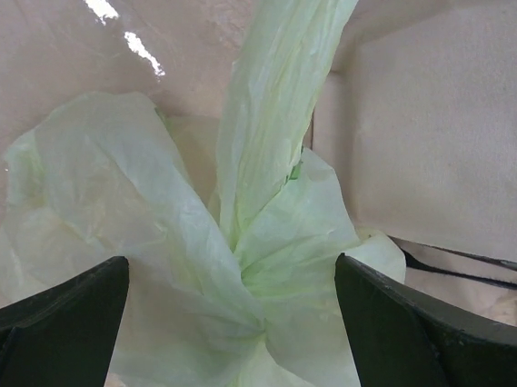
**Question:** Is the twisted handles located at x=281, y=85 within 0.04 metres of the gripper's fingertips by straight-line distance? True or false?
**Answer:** False

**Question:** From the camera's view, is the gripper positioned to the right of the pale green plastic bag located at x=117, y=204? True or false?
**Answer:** True

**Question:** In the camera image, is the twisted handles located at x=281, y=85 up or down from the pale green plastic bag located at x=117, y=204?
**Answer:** up

